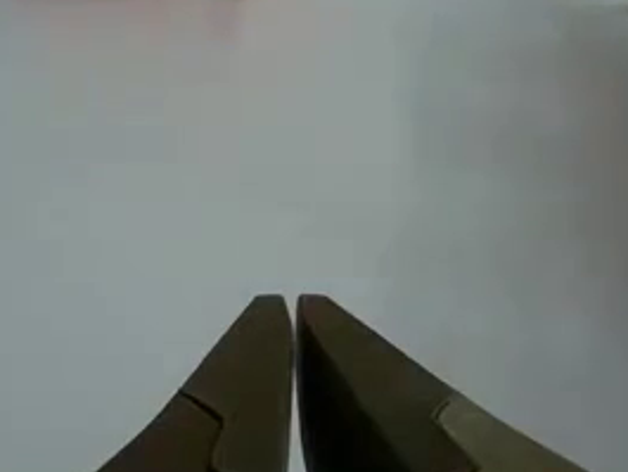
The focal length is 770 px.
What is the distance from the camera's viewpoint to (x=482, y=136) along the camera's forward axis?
399 mm

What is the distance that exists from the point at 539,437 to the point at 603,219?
4.99 inches

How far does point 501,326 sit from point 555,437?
0.05m

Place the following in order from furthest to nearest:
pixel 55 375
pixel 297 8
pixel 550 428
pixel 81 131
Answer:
pixel 297 8 > pixel 81 131 > pixel 550 428 > pixel 55 375

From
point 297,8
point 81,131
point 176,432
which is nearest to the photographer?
point 176,432

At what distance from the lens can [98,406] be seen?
268 mm

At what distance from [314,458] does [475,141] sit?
322 millimetres

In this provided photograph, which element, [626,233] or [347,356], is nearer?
[347,356]

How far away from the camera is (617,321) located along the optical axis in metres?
0.34

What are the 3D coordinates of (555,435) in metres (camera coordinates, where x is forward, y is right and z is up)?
(0.303, 0.090, -0.074)

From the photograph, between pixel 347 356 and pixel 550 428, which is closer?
pixel 347 356

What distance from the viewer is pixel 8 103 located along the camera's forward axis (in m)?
0.34

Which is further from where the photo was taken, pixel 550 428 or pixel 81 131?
pixel 81 131

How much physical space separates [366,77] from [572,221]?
12.5 cm

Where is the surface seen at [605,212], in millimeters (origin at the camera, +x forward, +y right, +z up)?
(383, 138, 12)

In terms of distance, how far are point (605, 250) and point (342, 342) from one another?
1.006 ft

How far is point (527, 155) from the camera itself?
39.7 cm

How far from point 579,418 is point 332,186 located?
0.14 metres

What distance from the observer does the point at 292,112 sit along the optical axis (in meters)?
0.38

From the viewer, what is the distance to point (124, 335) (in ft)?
0.94

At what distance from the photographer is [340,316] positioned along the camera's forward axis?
100 mm

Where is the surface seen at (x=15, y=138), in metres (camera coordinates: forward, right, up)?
(0.332, -0.133, 0.043)

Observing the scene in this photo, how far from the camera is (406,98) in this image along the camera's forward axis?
40.5 cm
